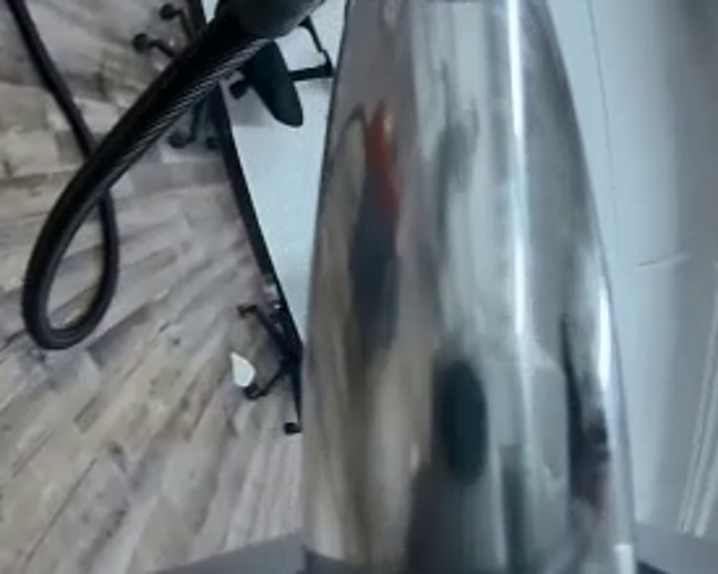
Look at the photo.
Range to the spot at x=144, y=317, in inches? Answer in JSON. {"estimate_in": 44.6}
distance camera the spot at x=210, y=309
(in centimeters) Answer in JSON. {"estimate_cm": 153.8}
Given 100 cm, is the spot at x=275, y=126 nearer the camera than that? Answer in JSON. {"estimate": false}
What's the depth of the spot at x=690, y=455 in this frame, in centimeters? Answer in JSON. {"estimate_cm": 255.4}
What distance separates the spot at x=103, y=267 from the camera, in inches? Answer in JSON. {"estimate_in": 39.3}
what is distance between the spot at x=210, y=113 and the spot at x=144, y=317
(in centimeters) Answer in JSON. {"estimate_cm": 113.1}
